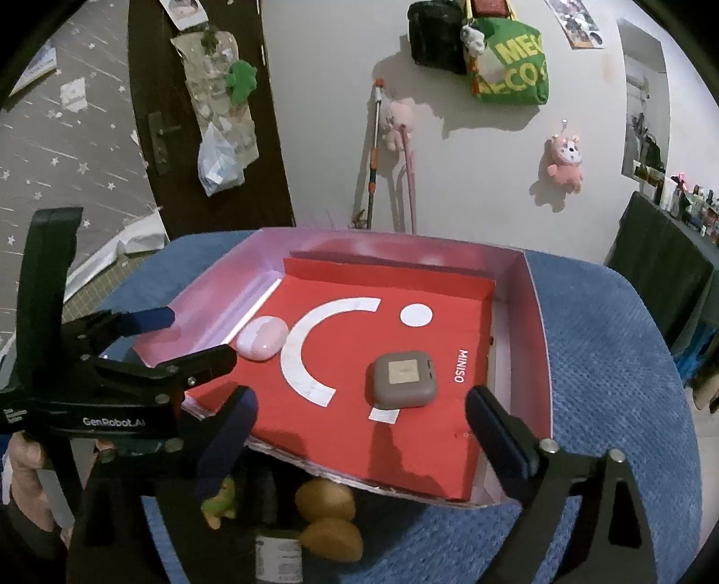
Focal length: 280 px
Say how far the point at (219, 164) is from the point at (220, 372). In cm, please.
106.3 centimeters
Compute the norm of the vector from the point at (204, 143) to the point at (453, 200). In cm, please.
114.2 centimeters
Determine the distance from the point at (154, 159) to the point at (194, 302). In cm, please.
88.0 centimeters
